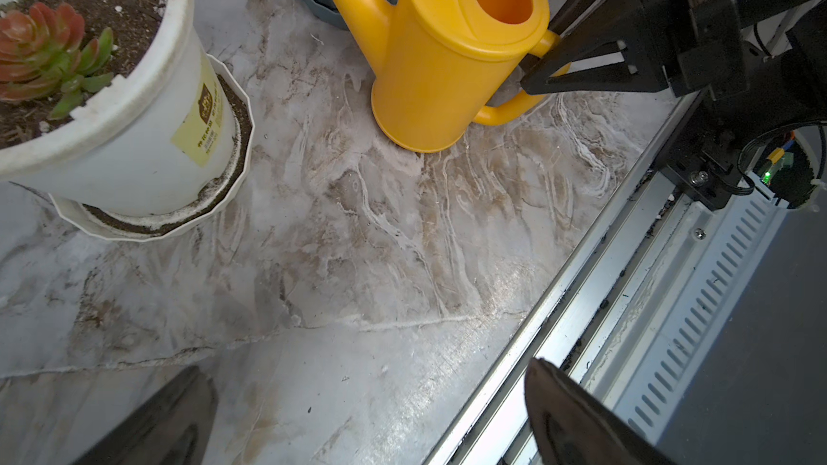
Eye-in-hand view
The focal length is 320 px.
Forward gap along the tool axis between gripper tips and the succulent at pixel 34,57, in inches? The axial distance from the jaws to the succulent at pixel 34,57 is 5 in.
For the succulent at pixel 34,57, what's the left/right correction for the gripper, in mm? In the left-right direction, the succulent at pixel 34,57 is displaced from the claw by 181 mm to the left.
